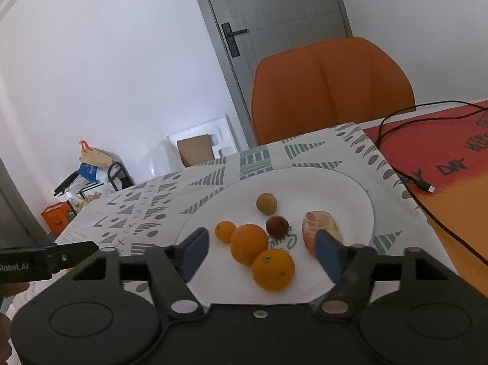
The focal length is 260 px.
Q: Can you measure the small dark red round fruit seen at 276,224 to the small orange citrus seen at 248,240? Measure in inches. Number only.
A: 1.7
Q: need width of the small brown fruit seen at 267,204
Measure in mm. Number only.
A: 26
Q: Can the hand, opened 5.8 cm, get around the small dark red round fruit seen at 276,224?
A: yep
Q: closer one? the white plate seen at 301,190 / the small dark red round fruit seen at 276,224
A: small dark red round fruit
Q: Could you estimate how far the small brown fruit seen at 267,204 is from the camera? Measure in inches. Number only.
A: 12.2
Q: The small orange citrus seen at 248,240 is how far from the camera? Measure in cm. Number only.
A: 24.0
